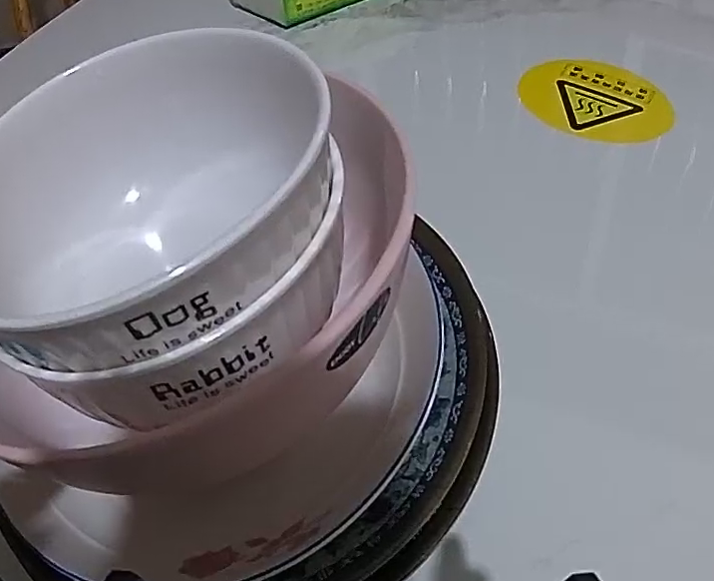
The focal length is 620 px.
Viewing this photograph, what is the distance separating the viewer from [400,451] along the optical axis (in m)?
0.170

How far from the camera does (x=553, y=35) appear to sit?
40.5 cm

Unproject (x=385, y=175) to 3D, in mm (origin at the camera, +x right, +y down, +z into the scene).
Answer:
(8, -31, 163)

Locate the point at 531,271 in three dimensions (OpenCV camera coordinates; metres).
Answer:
(0.075, -0.010, 0.260)

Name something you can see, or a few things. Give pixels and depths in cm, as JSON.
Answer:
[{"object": "blue-patterned plate", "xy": [432, 357], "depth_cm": 18.7}, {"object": "wide pale pink bowl", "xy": [371, 188], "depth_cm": 17.0}, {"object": "dark-rimmed plate", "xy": [481, 397], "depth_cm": 19.0}, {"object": "yellow warning sticker", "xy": [595, 103], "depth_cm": 34.2}, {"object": "pink flower", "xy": [258, 546], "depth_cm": 16.6}]

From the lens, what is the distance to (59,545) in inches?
6.48

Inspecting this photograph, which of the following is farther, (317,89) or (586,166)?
(586,166)

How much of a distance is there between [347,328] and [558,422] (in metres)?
0.116

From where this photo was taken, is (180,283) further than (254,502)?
No

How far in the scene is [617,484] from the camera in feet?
0.633

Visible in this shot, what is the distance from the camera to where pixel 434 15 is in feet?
1.443

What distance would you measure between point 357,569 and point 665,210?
0.752ft

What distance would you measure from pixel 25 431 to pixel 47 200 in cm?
7.5

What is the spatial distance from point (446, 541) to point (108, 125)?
0.584 feet

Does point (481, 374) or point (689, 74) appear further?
point (689, 74)

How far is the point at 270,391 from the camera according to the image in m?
0.128

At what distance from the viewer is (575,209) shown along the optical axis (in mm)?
283

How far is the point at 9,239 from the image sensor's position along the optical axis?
169 millimetres
